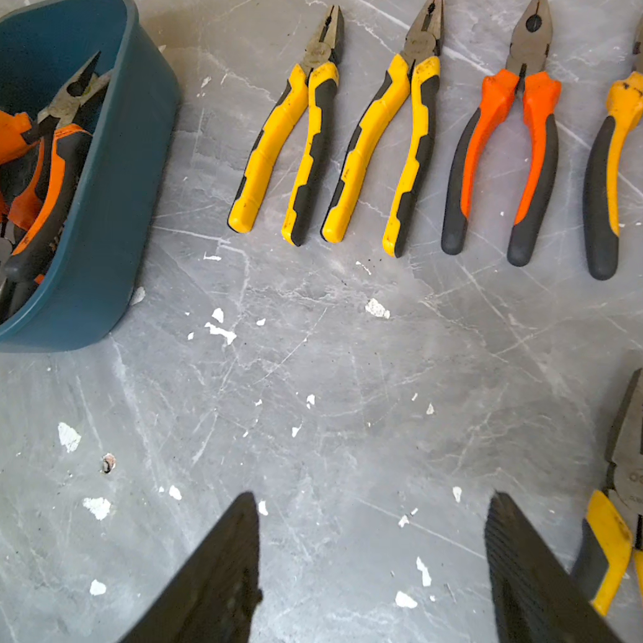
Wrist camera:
From fingertips to the storage box @ x=115, y=161, what's the distance? Tell me briefly.
Answer: Close to 0.256 m.
Along the line the hand is pointing, how far ahead of the fingertips does the pliers @ x=531, y=41 lie? Tell me briefly.
Answer: Around 0.220 m to go.
What's the sideways correction so the jaws line up with the pliers @ x=531, y=41? Tell me briefly.
Answer: It's 0.098 m right.
